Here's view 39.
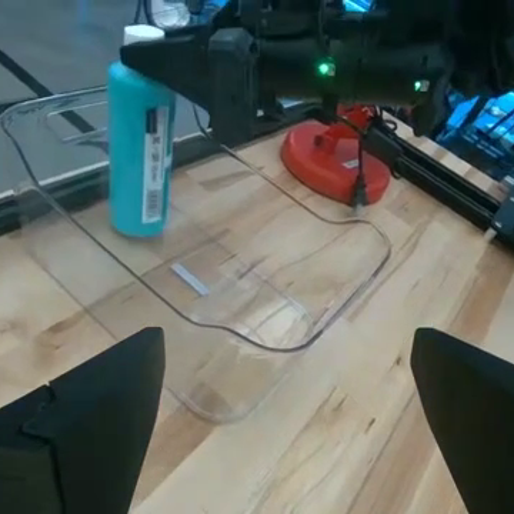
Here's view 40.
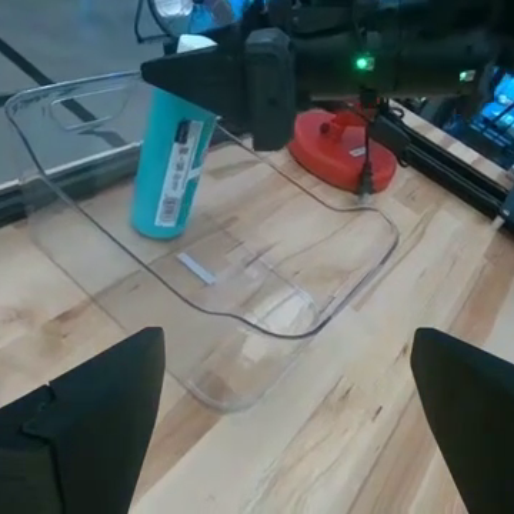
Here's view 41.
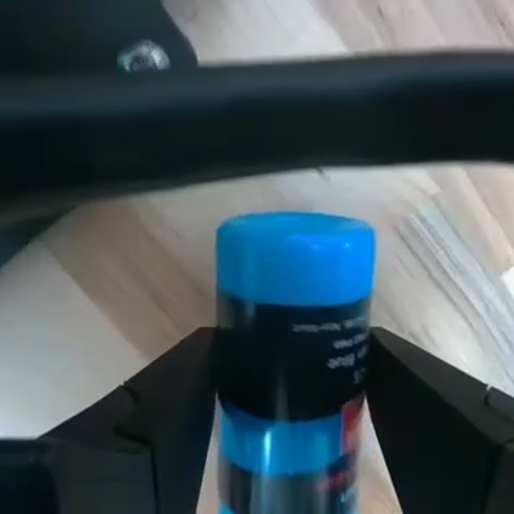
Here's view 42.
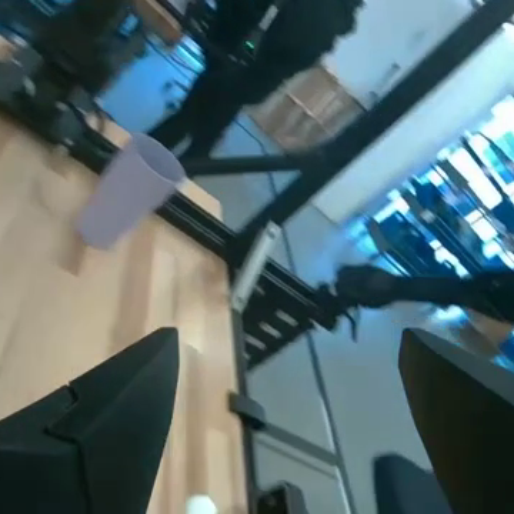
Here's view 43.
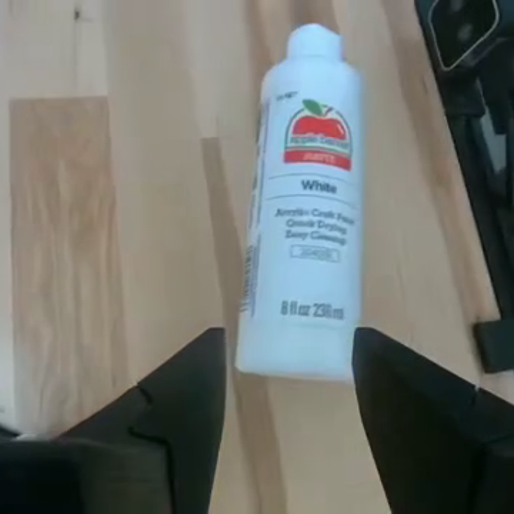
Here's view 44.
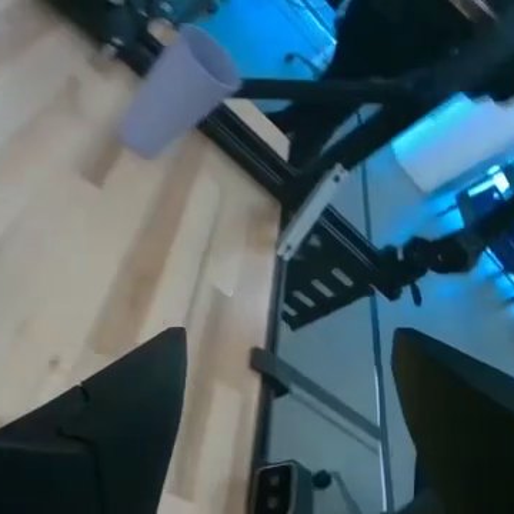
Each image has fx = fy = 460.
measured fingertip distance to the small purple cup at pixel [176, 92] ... 15.8 inches.
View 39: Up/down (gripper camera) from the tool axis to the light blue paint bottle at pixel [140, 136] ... Up.
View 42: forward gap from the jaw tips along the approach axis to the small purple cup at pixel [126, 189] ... 16.2 inches.
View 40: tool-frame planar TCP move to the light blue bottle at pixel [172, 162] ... Left: 2.9 inches; up: 0.3 inches.
